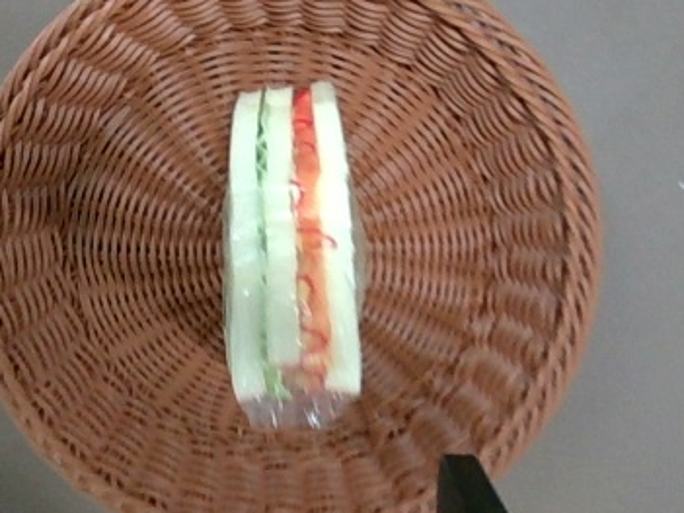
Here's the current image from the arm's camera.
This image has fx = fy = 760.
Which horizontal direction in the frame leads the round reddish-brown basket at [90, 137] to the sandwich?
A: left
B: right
B
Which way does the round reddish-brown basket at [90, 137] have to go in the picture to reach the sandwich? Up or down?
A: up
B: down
B
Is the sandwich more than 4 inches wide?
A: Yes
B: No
B
